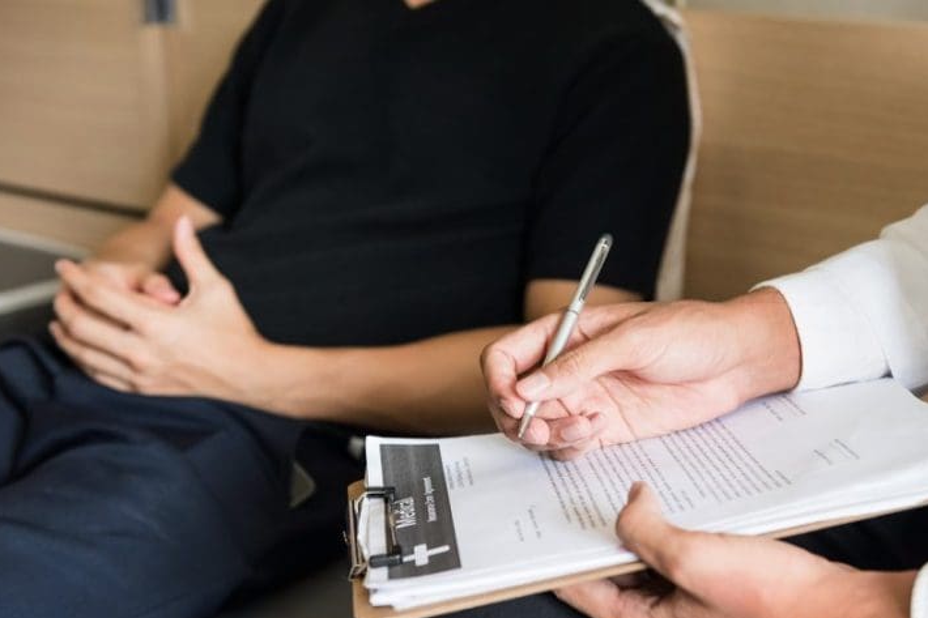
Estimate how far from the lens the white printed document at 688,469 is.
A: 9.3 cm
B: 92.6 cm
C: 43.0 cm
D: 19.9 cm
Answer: B
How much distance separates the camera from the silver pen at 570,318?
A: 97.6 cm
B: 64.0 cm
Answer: A
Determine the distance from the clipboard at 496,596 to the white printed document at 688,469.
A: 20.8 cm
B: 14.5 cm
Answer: B
